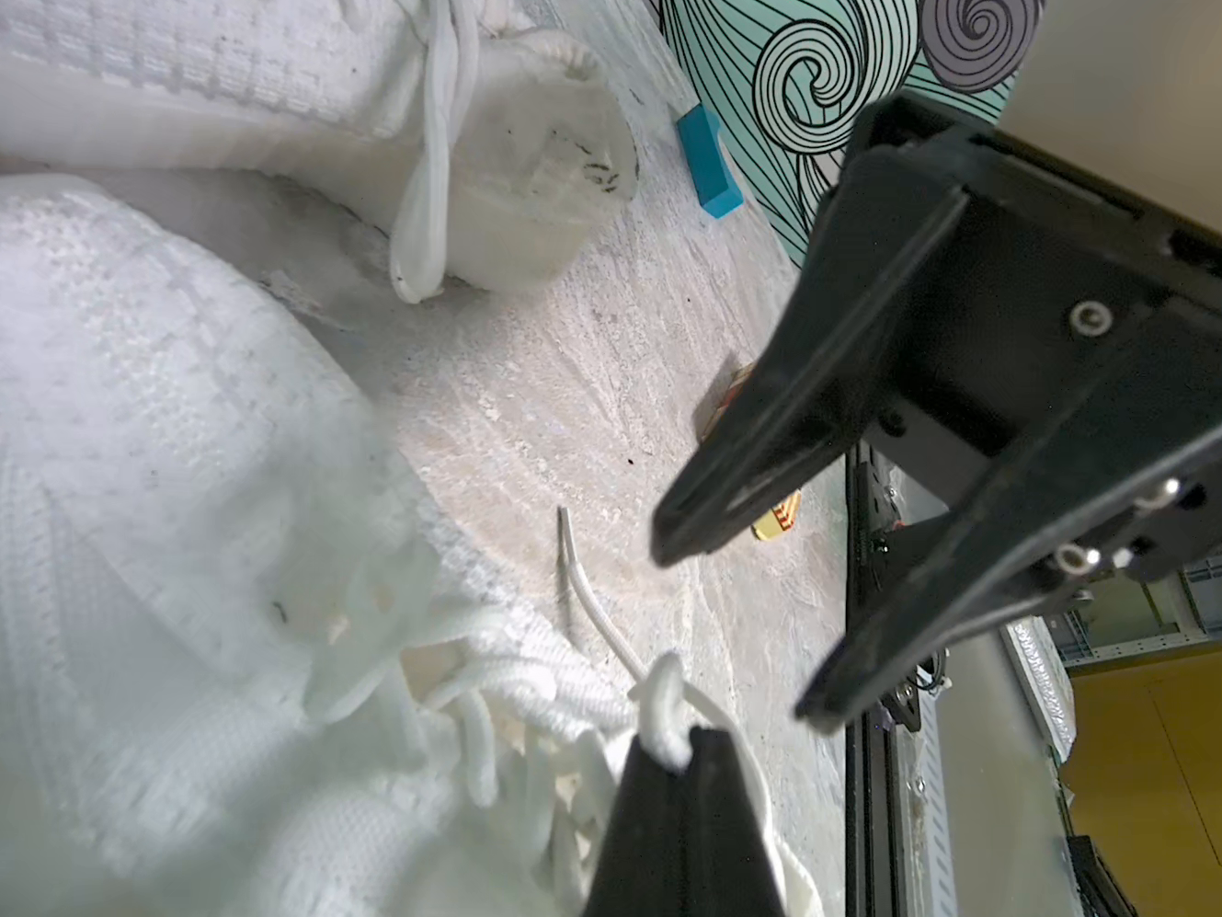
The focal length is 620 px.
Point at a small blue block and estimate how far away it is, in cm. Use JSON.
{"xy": [719, 190], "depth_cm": 45.8}
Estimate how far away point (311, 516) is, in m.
0.123
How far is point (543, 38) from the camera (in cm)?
17.9
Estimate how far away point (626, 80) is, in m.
0.429
